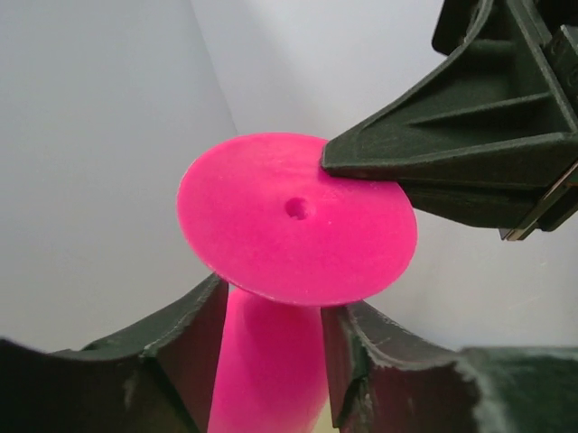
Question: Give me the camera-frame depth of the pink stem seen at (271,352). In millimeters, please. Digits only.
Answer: 145

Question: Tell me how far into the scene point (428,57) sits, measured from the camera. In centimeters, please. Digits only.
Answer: 53.8

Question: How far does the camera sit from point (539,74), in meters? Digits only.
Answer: 0.121

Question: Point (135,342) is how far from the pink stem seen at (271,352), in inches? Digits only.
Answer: 3.1

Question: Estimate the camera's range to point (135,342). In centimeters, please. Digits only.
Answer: 7.4

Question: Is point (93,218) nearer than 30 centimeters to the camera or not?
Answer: No

